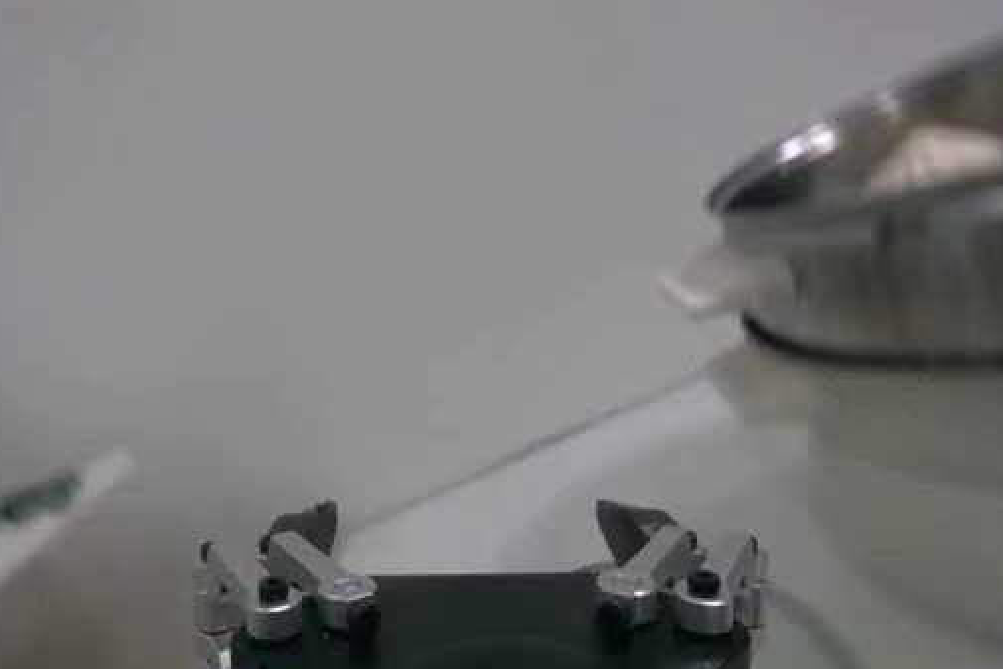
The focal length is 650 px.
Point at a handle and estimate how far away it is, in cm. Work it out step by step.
Position in the image: (729, 279)
Opposite edges: (664, 293), (785, 262)
Size in pixels = √((785 - 664)² + (293 - 262)²) = 125 px
Physical size ≈ 6.0 cm
Depth = focal length × physical size / size in pixels = 650 × 6.0 / 125 = 31.2 cm
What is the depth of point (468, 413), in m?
0.687
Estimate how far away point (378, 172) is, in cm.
62.8
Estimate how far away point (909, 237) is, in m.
0.227
